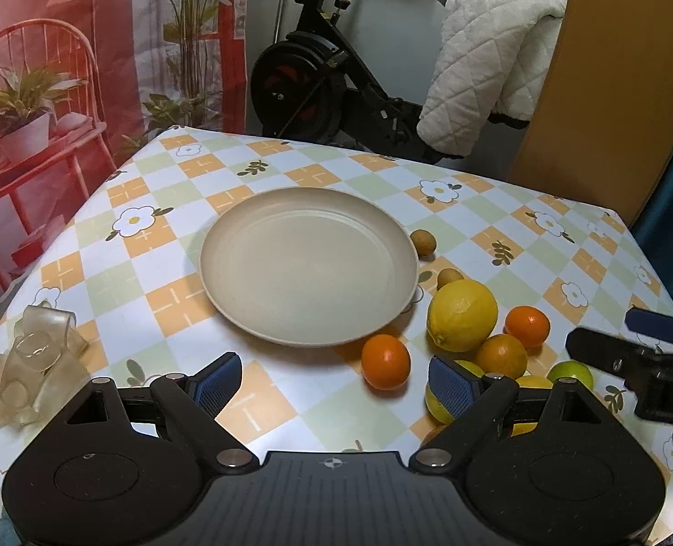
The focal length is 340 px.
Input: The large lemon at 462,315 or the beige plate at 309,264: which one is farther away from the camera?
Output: The beige plate
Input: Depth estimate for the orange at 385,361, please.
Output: 22.7 cm
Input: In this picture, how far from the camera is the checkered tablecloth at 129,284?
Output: 27.9 cm
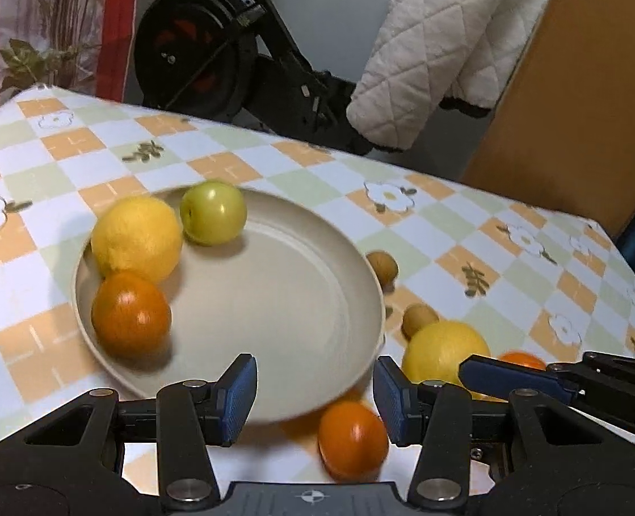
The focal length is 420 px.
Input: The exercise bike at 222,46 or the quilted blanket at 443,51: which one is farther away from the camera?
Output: The exercise bike
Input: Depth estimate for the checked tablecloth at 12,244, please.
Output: 24.5 cm
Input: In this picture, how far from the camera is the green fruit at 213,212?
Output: 27.8 cm
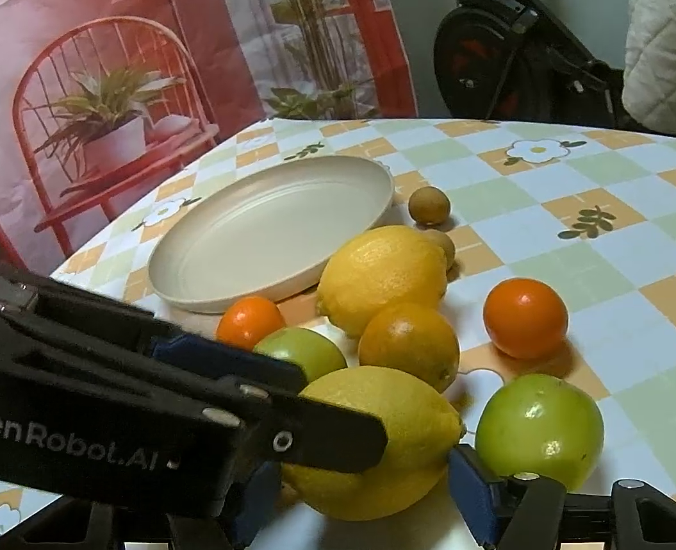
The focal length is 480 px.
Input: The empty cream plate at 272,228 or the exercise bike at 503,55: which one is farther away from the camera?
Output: The exercise bike
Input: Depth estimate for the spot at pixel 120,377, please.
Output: 7.9 cm
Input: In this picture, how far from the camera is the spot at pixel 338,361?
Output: 20.5 cm
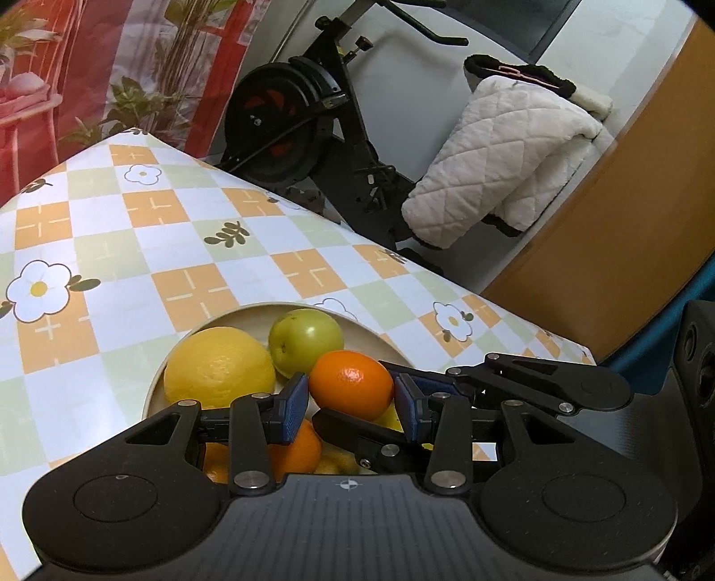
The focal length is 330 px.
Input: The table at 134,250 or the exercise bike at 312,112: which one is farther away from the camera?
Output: The exercise bike
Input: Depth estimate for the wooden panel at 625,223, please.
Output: 44.5 cm
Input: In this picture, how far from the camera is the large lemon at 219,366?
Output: 13.8 cm
